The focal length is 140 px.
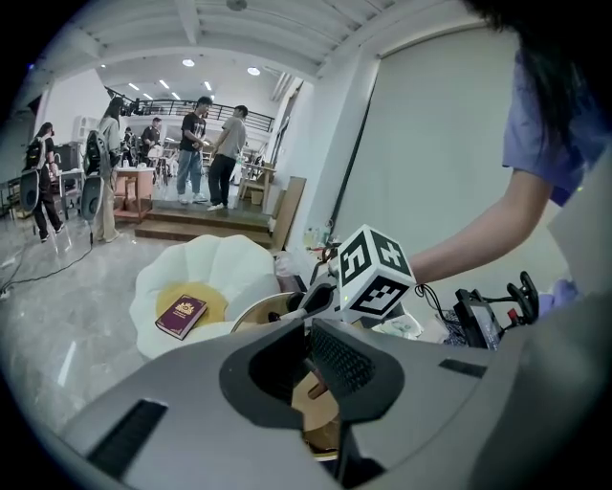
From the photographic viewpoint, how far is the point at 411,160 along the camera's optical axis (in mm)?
694

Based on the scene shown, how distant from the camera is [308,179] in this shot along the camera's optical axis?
141.9cm

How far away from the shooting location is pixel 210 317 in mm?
616

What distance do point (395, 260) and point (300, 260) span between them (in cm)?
126.2

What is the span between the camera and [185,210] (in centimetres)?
173.5

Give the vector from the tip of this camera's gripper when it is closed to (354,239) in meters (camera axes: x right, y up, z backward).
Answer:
(0.049, 0.062, -0.063)

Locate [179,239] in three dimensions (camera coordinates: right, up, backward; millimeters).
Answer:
(-1586, 83, -1435)

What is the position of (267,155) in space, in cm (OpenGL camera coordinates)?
(-173.8, 385.9, -542.9)

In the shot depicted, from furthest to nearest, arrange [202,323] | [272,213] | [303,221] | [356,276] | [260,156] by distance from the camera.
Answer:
1. [260,156]
2. [272,213]
3. [303,221]
4. [202,323]
5. [356,276]

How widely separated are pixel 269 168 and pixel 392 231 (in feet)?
6.935

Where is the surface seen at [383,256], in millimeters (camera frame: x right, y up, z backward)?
(76, -11, -135)

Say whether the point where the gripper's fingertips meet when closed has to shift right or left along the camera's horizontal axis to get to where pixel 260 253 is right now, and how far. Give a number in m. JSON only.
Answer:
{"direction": "left", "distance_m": 0.296}

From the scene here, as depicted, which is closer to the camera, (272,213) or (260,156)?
(272,213)

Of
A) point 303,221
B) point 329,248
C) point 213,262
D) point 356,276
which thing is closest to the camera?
point 356,276

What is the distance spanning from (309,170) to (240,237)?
1.009 metres

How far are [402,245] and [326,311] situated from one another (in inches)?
29.94

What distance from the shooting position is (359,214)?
1.099 meters

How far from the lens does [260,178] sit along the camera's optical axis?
2.652m

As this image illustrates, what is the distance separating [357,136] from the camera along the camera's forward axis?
1.086 meters

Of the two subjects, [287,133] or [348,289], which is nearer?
[348,289]

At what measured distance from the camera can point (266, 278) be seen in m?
0.751

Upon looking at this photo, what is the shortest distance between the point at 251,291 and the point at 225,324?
212 mm

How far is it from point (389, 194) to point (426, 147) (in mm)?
372

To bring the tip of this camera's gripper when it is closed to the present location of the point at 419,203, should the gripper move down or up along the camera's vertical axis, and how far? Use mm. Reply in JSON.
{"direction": "up", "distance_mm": 292}

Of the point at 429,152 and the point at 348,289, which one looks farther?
the point at 429,152

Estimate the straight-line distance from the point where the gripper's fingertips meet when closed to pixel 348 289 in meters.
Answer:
0.052

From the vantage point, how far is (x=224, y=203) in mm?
2133
